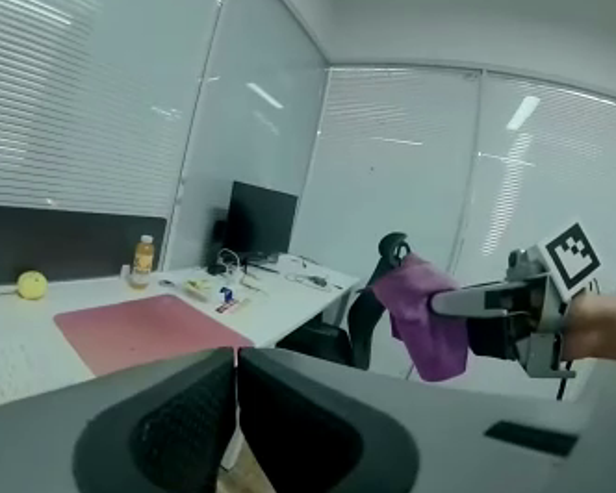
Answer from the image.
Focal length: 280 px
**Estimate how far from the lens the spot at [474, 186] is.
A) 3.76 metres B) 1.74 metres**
B

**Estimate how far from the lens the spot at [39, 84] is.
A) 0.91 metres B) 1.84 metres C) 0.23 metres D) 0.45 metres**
D

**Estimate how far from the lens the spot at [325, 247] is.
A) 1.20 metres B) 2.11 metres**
B

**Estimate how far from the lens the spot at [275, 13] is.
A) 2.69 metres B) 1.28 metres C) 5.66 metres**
B

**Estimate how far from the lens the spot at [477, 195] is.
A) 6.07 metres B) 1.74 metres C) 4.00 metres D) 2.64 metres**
B

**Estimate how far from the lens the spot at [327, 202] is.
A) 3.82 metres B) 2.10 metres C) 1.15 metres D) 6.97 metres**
B

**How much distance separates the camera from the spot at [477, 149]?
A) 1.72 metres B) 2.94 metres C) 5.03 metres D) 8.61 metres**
A

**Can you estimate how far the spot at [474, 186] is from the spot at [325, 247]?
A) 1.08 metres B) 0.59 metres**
A

